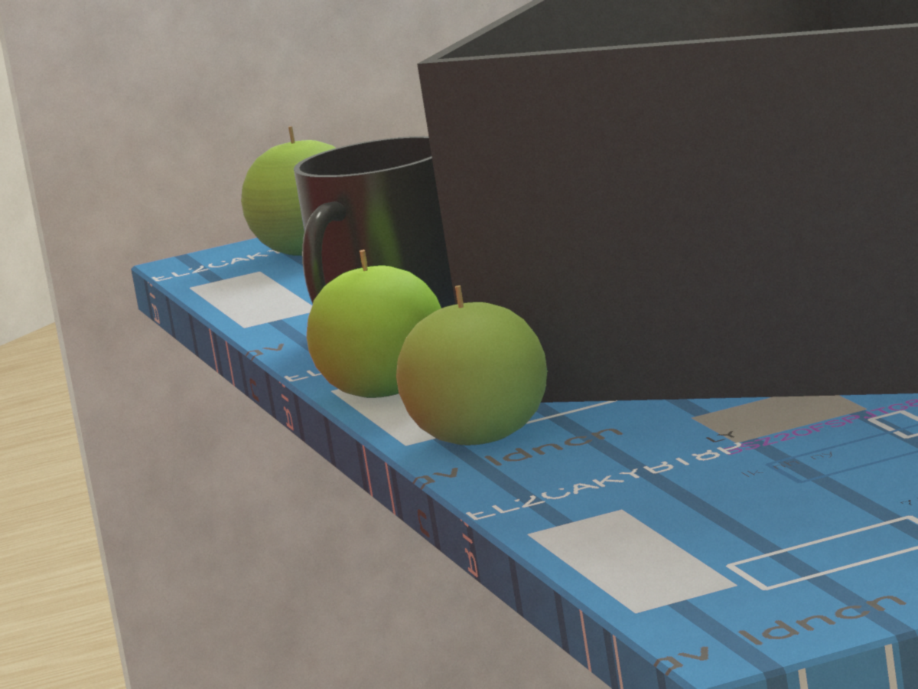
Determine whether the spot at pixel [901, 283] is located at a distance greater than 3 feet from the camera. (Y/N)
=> Y
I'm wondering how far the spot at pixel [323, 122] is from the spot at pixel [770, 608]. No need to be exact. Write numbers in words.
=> three feet
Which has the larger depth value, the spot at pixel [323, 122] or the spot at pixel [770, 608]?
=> the spot at pixel [323, 122]
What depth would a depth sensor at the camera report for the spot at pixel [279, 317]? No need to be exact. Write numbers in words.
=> six feet
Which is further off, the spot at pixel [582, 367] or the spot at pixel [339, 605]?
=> the spot at pixel [339, 605]
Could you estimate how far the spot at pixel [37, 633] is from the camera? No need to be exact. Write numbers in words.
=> twelve feet
